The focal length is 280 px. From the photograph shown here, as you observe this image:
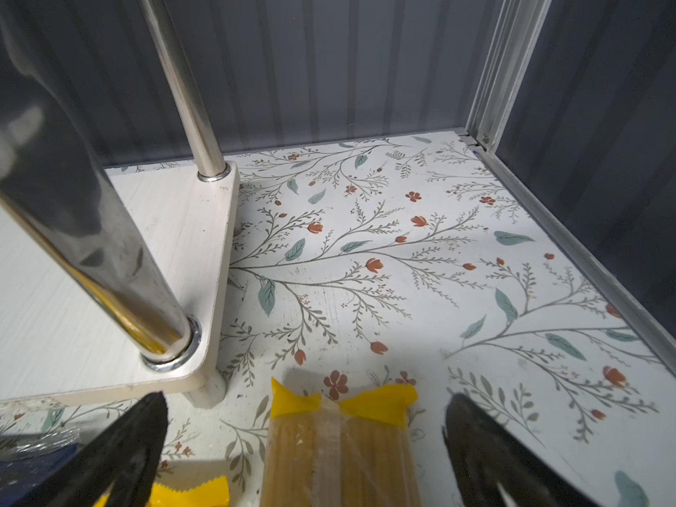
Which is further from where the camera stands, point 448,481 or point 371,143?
point 371,143

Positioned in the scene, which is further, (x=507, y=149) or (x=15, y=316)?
(x=507, y=149)

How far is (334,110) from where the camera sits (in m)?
0.426

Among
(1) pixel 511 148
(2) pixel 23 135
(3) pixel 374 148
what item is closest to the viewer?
(2) pixel 23 135

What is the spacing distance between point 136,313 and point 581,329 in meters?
0.278

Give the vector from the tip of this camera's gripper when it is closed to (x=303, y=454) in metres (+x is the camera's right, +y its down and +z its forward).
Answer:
(-0.006, 0.047, 0.051)

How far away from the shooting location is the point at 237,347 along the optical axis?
209mm

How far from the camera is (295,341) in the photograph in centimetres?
21.3

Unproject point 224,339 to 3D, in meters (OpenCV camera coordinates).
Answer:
(-0.089, 0.062, 0.213)

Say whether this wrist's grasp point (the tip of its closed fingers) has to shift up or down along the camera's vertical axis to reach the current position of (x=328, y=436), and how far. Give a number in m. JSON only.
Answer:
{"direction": "down", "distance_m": 0.040}

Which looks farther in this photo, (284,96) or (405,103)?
(405,103)

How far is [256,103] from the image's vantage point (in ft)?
1.323

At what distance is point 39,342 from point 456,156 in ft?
1.412

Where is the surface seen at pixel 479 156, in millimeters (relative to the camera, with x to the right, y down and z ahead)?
(181, -120, 393)

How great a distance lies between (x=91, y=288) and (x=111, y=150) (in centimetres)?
46.3

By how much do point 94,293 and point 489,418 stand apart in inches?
5.04

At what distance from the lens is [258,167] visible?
37.7 centimetres

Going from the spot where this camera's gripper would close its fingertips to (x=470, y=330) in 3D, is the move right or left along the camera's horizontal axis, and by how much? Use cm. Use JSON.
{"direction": "right", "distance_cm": 10.7}

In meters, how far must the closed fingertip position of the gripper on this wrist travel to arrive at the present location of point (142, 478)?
0.049

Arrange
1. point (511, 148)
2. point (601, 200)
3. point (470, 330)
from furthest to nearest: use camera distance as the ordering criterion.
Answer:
point (511, 148), point (601, 200), point (470, 330)

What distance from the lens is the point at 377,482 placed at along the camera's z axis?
0.472ft

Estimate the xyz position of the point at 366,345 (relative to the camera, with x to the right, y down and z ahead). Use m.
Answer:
(0.019, 0.062, 0.212)

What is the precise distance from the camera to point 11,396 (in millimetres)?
122

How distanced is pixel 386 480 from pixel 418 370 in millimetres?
71

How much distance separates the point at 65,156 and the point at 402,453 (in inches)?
7.37

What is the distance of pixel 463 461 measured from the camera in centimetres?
9.1

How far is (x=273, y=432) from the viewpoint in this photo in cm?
15.8
